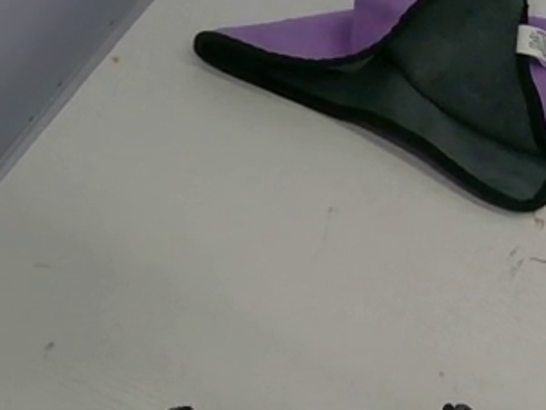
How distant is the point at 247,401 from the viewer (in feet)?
1.275

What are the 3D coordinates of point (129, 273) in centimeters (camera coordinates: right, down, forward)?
(-8.2, 4.0, 42.0)

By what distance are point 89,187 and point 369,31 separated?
197 mm

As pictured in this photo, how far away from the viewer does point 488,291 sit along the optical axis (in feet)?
1.428

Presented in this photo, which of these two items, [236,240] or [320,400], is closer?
[320,400]

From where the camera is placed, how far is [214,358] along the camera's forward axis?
1.310 feet

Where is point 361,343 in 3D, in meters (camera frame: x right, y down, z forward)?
(0.053, 0.082, 0.410)

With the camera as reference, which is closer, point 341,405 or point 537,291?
point 341,405

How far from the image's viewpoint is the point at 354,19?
47.2 centimetres

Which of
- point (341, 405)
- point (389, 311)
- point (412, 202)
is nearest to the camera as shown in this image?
point (341, 405)

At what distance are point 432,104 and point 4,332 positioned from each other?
30.4 cm

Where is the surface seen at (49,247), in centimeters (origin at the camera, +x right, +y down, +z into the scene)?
(-12.7, 2.6, 42.3)

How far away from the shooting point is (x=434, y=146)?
46.5 centimetres

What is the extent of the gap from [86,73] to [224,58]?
3.48 inches

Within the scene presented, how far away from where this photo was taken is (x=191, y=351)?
400 millimetres

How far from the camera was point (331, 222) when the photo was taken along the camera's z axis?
0.448m

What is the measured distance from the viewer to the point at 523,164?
0.477 meters

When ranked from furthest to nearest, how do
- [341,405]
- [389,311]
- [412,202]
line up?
[412,202]
[389,311]
[341,405]

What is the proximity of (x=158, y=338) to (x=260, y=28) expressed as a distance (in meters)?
0.221

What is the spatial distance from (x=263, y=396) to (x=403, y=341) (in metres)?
0.090

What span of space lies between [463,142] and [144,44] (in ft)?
0.732

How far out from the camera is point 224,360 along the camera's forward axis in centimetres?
39.9

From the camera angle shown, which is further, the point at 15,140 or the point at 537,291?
the point at 15,140
